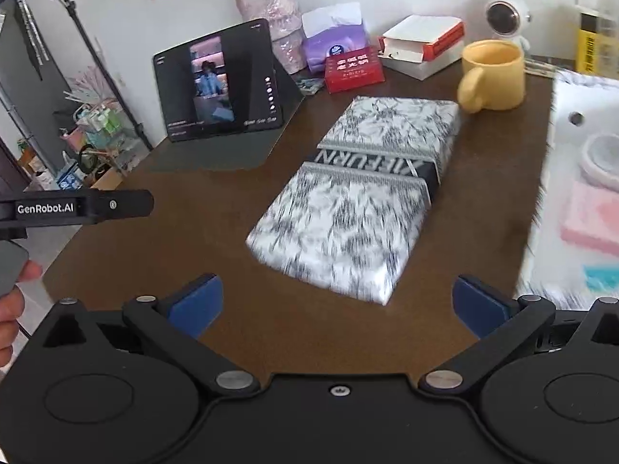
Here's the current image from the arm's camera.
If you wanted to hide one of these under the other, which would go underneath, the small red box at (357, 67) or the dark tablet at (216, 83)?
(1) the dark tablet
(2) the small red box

2

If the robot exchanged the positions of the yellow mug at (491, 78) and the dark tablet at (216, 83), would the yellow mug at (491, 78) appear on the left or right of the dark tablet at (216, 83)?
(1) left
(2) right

1

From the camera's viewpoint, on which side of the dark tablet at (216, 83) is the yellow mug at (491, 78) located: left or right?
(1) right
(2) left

1

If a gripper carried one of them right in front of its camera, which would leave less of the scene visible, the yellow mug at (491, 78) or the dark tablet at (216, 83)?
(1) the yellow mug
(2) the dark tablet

2

